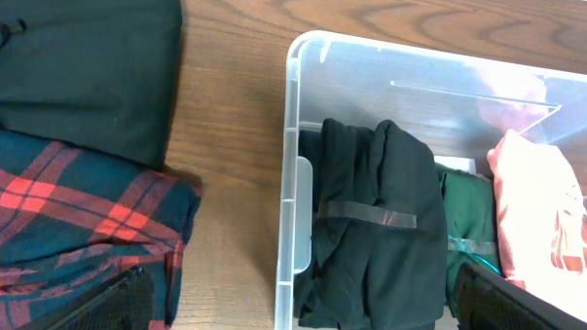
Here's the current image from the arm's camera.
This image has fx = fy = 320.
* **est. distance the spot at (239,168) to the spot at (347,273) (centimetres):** 16
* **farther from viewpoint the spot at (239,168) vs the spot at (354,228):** spot at (239,168)
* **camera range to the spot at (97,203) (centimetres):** 26
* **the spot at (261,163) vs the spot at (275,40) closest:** spot at (261,163)
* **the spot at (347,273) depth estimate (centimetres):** 24
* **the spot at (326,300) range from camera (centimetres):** 24
